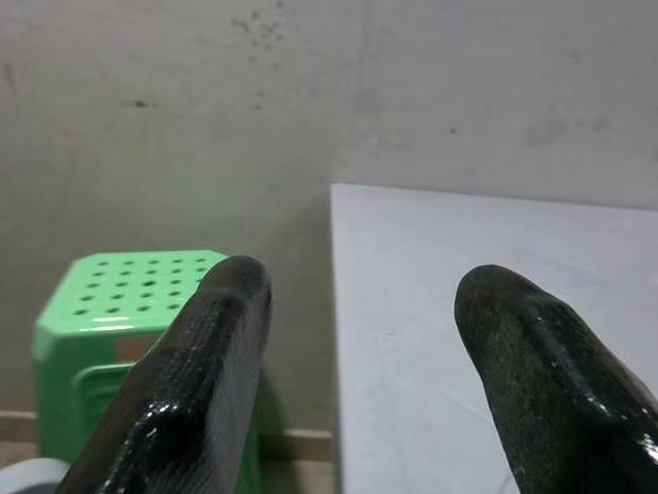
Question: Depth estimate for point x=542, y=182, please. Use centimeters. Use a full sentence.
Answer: The camera is separated from point x=542, y=182 by 88.9 centimeters.

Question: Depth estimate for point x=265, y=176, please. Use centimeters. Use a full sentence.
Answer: The camera is separated from point x=265, y=176 by 86.6 centimeters.

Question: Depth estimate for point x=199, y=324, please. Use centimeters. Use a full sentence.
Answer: The camera is separated from point x=199, y=324 by 6.9 centimeters.

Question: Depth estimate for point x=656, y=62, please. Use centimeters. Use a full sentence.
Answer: The camera is separated from point x=656, y=62 by 82.9 centimeters.

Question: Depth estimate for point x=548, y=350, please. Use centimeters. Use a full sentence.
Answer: The camera is separated from point x=548, y=350 by 6.7 centimeters.

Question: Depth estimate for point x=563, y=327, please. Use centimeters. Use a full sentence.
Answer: The camera is separated from point x=563, y=327 by 6.9 centimeters.

